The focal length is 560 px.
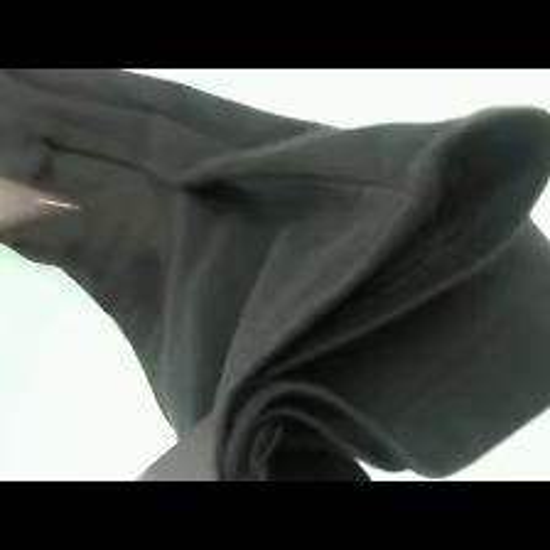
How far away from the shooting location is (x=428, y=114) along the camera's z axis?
1.027ft

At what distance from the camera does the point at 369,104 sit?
0.328 metres

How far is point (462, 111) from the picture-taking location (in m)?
0.305
